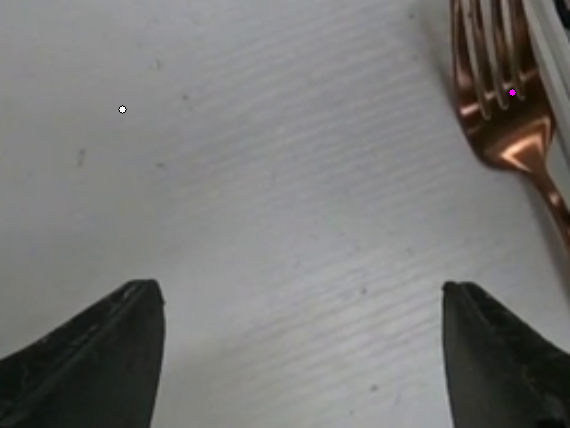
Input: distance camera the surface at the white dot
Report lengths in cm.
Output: 20.3 centimeters.
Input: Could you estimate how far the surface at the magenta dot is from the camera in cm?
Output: 22.7 centimeters.
